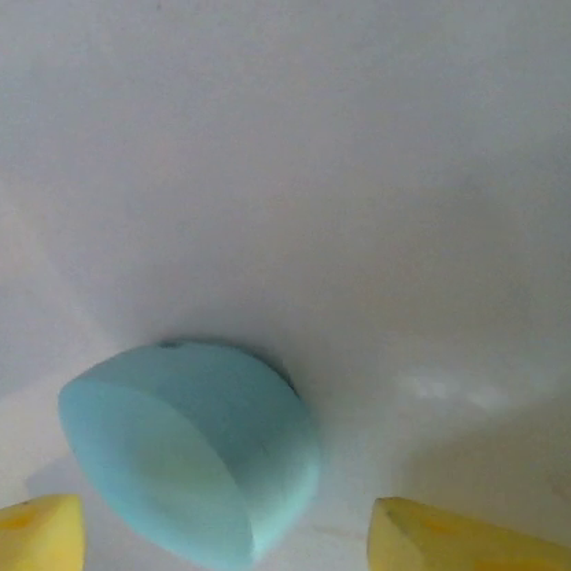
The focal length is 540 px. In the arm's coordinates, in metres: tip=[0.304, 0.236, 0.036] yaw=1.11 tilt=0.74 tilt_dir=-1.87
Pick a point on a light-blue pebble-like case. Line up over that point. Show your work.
Light-blue pebble-like case: at (192, 450)
Where the gripper would land: (227, 522)
Gap right in the image: about -0.007 m
Gap up in the image: about 0.013 m
Image right, in the arm's axes = (cos(yaw), sin(yaw)) = (cos(1.11), sin(1.11)) = (0.445, 0.896)
Image up, in the arm's axes = (-sin(yaw), cos(yaw)) = (-0.896, 0.445)
Move = gap right * image right + gap up * image up = -0.007 * (0.445, 0.896) + 0.013 * (-0.896, 0.445) = (-0.015, 0.000) m
New position = tip + move = (0.304, 0.236) + (-0.015, 0.000) = (0.289, 0.236) m
Distance to move = sqrt((-0.015)^2 + 0.000^2) = 0.015 m
Already lined up (within 0.02 m)? 0.015 < 0.02, so yes
